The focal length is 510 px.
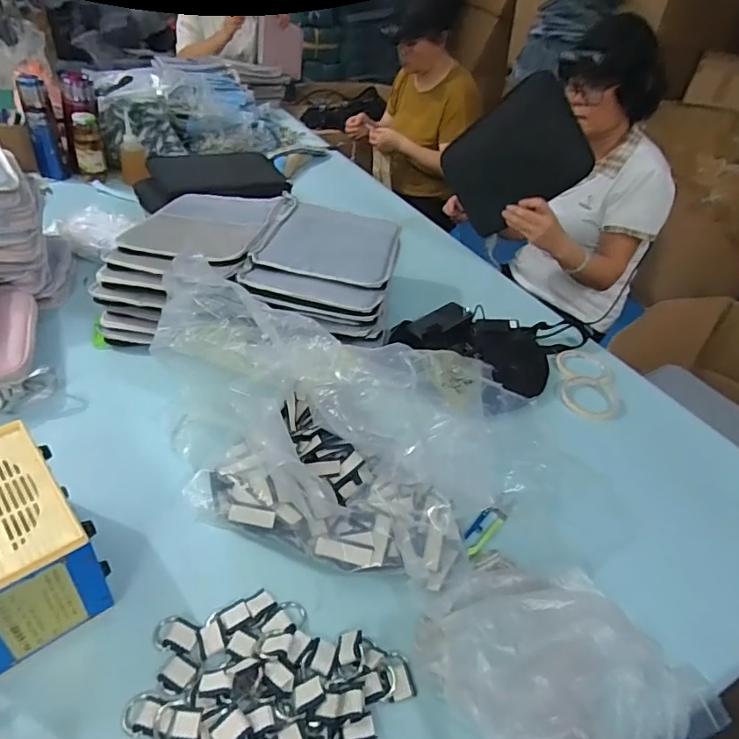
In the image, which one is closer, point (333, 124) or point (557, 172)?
point (557, 172)

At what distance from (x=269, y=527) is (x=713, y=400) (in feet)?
3.26

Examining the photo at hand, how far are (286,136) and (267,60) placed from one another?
0.80 m

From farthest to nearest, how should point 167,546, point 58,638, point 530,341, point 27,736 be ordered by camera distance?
point 530,341, point 167,546, point 58,638, point 27,736

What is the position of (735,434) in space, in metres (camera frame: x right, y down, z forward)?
(0.777, 0.139, 1.088)

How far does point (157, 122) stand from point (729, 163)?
2.33 metres

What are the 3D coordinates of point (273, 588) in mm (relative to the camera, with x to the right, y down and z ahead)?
(-102, 233, 545)

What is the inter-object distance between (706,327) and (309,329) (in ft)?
4.65

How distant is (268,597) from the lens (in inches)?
21.00

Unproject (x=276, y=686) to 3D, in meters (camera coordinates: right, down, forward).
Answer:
(-0.084, 0.284, 0.457)

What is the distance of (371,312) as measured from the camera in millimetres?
771

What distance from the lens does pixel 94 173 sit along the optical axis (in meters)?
1.29

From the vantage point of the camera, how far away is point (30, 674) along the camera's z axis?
1.520ft

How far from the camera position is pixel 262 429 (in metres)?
0.63

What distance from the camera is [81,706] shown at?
445 millimetres

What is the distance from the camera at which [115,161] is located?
1.35 metres

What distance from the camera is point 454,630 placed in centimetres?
46.1

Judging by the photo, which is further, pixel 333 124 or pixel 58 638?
pixel 333 124

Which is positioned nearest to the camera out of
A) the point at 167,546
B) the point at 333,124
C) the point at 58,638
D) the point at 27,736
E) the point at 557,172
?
the point at 27,736

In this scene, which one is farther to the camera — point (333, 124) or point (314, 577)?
point (333, 124)

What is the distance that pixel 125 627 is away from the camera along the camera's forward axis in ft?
1.64

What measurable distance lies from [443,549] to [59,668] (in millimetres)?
387

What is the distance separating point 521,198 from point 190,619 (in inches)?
38.15
